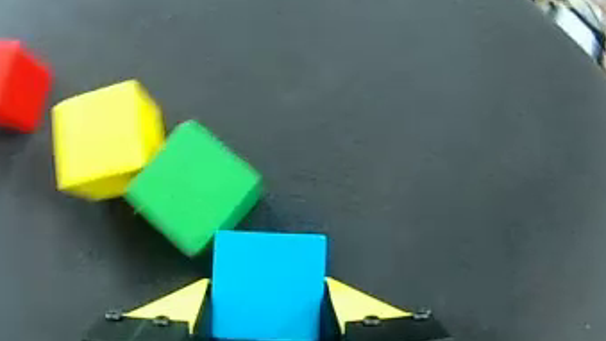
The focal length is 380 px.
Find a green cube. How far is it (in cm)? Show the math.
Pixel: (195, 191)
Opposite edges: (158, 229), (229, 150)
Span in the image = √((229 − 158)² + (229 − 150)²) = 106 px
Physical span ≈ 3.2 cm
Distance = focal length × physical span ÷ span in the image = 380 × 3.2 ÷ 106 = 11.5 cm
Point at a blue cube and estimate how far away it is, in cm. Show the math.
Pixel: (267, 272)
Opposite edges: (211, 284), (324, 289)
Span in the image = √((324 − 211)² + (289 − 284)²) = 113 px
Physical span ≈ 3.0 cm
Distance = focal length × physical span ÷ span in the image = 380 × 3.0 ÷ 113 = 10.1 cm
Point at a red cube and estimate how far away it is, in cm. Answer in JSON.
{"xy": [4, 81], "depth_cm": 12.0}
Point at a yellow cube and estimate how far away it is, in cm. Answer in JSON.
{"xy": [108, 129], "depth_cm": 11.3}
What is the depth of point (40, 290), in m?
0.128
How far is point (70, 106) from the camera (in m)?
0.116
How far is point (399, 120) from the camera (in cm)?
14.5
